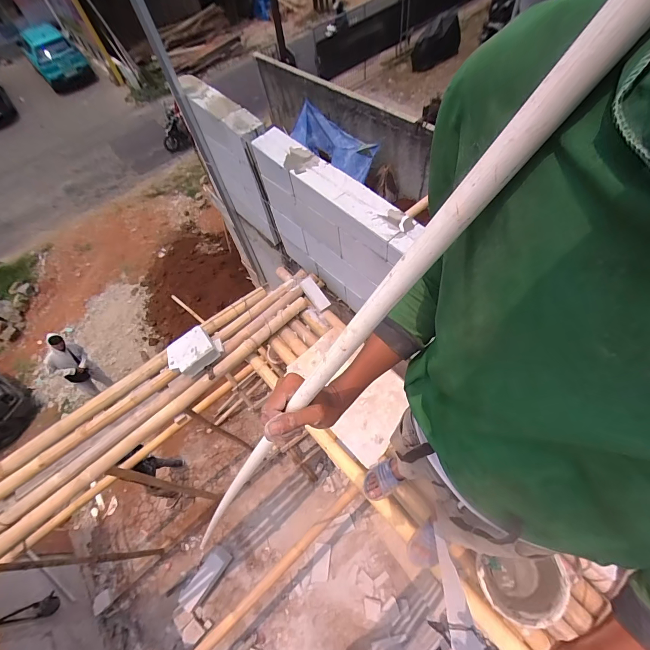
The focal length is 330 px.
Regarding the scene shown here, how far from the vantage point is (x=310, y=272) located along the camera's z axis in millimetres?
2024

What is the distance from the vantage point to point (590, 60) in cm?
15.4

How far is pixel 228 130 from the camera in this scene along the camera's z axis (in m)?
1.745

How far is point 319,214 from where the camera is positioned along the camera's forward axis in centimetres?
149.3

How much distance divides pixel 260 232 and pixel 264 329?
36.50 inches

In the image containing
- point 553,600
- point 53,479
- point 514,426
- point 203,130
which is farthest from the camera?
point 203,130

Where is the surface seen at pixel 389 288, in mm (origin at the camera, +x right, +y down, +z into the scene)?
(51, -29, 264)

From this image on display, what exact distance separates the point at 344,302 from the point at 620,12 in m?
1.810

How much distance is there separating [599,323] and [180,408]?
5.576ft

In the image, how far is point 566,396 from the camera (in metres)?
0.229

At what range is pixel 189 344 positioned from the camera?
5.348 feet

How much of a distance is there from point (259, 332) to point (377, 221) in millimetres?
831

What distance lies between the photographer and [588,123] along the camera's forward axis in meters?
0.172

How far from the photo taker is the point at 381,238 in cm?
125.4

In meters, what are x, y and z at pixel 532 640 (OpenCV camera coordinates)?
(0.663, 1.007, 1.063)

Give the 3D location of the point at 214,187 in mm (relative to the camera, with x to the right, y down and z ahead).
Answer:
(-844, -1051, 2541)

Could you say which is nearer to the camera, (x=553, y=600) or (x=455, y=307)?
(x=455, y=307)

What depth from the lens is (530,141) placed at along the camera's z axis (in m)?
0.179

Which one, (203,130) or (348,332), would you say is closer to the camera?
(348,332)

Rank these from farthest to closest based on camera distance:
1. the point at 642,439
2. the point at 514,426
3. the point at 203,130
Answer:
the point at 203,130, the point at 514,426, the point at 642,439

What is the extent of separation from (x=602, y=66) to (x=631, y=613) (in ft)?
1.764

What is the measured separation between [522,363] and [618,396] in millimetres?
56

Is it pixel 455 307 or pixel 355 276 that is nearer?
pixel 455 307
